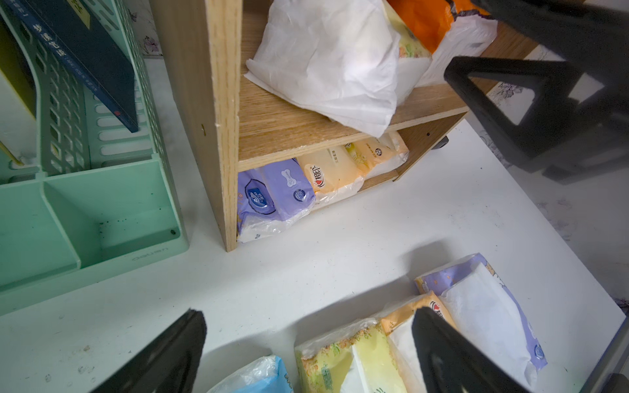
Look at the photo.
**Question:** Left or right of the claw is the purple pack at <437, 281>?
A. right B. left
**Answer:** A

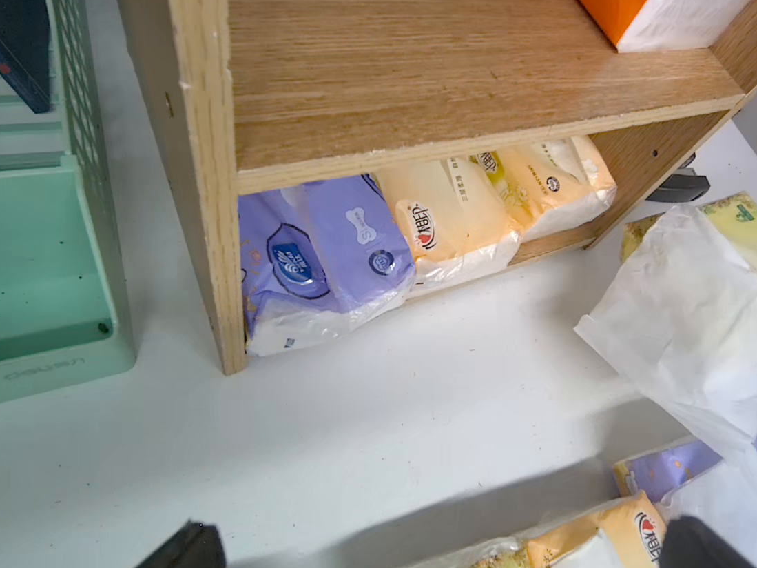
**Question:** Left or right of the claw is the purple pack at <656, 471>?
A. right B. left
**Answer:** A

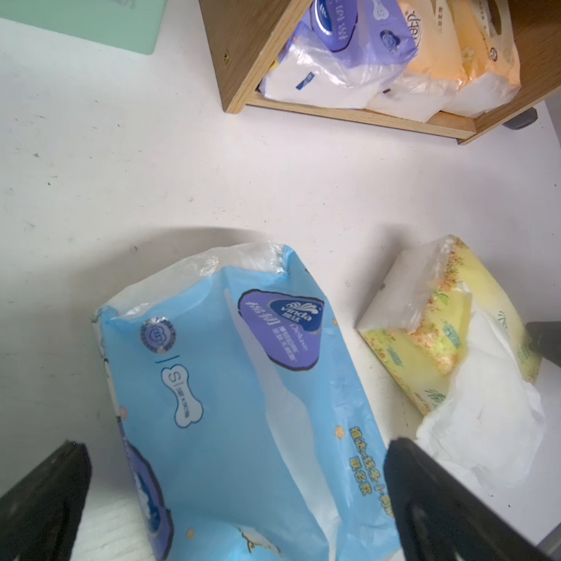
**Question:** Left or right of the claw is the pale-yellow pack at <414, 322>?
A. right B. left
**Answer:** A

